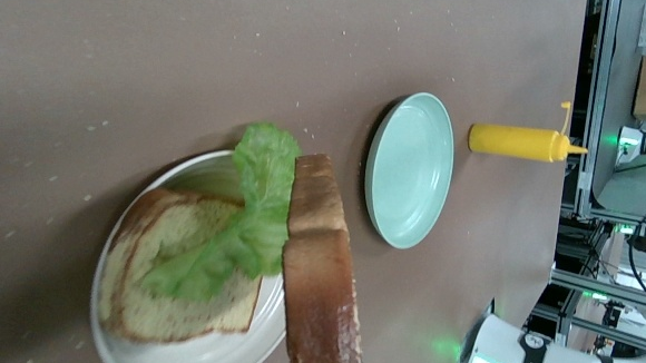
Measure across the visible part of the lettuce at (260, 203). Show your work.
Real size ≈ 15.1 cm
Opposite edges: (194, 299), (299, 148)
Size in the image = √((299 - 194)² + (299 - 148)²) = 184 px
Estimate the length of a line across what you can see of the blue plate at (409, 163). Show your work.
Real size ≈ 20.2 cm
Opposite edges: (409, 97), (409, 246)
Size in the image = 246 - 97 = 149 px
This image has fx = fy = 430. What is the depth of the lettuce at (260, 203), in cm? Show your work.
Depth = focal length · real size / size in the image = 430 · 15.1 / 184 = 35.3 cm
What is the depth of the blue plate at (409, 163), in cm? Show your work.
Depth = focal length · real size / size in the image = 430 · 20.2 / 149 = 58.3 cm
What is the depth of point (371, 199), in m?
0.509
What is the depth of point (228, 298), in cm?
36.4
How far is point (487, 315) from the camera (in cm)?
105.3
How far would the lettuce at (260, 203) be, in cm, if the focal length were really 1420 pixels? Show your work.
Depth = focal length · real size / size in the image = 1420 · 15.1 / 184 = 116.5 cm
